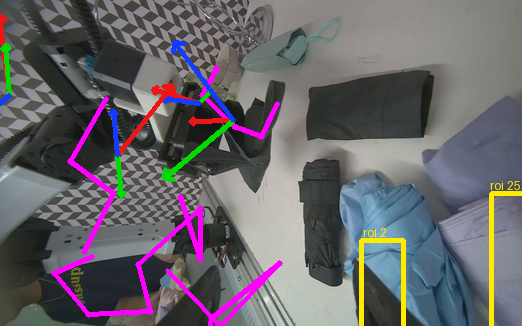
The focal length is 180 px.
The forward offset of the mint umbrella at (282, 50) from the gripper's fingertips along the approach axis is 36 cm.
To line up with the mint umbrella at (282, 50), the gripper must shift right.
